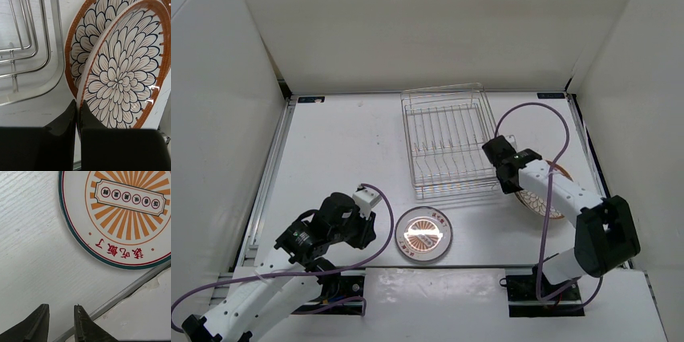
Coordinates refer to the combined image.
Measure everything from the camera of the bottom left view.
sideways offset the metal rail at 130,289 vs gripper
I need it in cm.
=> 8.4 centimetres to the right
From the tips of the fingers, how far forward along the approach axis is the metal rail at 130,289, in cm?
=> 8.0 centimetres
